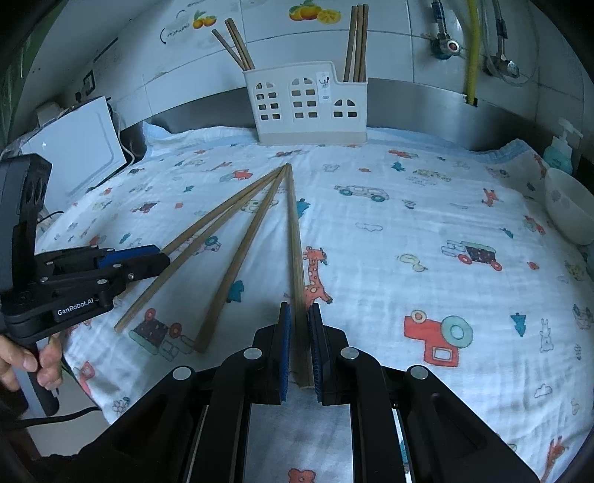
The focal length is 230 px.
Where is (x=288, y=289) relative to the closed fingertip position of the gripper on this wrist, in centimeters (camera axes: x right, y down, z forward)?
(-0.6, -1.3, 1.5)

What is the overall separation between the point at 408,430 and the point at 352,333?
0.225 ft

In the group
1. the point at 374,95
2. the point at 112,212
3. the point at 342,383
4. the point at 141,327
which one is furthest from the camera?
the point at 374,95

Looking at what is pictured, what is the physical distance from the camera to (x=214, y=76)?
378mm

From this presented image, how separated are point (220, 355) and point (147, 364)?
5.3cm

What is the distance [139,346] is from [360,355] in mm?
139

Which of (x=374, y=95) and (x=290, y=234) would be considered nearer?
(x=290, y=234)

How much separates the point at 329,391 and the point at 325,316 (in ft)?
0.201

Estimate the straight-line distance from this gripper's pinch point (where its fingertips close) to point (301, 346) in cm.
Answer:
2.0

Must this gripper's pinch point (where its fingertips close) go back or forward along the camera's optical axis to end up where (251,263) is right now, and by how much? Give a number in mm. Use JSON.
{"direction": "forward", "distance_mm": 35}

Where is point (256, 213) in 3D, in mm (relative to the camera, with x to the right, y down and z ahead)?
(-36, -36, 206)

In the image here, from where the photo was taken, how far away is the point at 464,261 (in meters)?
0.140

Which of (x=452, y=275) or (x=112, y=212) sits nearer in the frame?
(x=452, y=275)

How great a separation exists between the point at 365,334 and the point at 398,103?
1.369ft

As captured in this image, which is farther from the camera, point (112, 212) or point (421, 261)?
point (112, 212)

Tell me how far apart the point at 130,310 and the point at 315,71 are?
361mm

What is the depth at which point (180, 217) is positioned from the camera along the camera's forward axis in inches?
8.98

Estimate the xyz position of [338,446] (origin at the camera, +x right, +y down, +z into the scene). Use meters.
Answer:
(0.019, 0.086, 0.074)

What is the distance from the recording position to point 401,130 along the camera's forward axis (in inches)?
14.06

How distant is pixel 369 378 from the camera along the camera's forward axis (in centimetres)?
6.5

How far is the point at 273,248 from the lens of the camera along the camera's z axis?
173 millimetres

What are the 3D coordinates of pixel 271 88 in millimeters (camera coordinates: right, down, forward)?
(-38, -255, 288)

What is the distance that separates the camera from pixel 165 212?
242 mm

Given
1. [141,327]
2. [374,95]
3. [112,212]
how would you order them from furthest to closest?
[374,95]
[112,212]
[141,327]

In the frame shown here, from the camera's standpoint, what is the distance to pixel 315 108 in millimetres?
301

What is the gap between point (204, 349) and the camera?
0.117 metres

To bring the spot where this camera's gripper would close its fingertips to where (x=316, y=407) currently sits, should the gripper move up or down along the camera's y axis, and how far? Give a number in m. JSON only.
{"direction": "down", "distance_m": 0.036}
